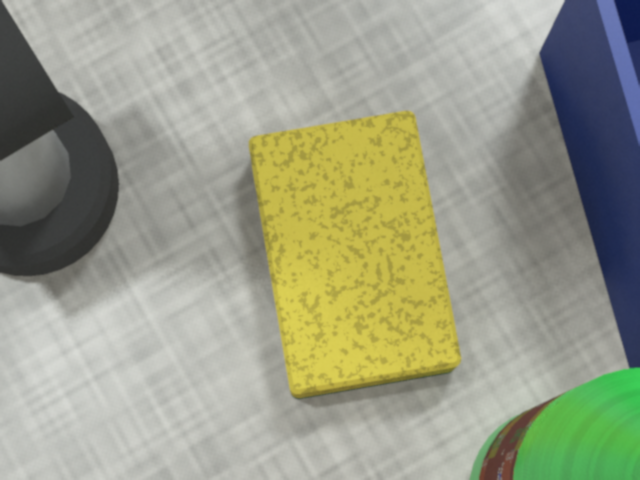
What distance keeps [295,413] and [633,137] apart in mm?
198

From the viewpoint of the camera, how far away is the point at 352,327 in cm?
64.0

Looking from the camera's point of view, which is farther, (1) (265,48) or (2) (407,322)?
(1) (265,48)

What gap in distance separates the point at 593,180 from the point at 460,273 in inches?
2.88

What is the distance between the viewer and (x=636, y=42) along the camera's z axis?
2.276ft

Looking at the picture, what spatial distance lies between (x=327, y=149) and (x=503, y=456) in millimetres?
167

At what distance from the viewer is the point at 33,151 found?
57.4 cm

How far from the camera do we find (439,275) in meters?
0.644

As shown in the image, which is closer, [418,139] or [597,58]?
[597,58]

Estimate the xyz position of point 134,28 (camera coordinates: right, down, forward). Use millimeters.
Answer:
(-85, -97, 697)

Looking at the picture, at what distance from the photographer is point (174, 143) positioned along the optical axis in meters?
0.688

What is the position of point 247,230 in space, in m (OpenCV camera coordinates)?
(-0.033, -0.004, 0.681)

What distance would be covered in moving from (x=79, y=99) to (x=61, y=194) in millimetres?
66

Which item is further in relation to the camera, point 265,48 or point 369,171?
point 265,48

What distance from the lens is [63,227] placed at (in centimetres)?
64.5

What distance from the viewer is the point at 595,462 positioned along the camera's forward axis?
0.446 meters

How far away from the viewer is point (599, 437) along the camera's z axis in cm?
45.0
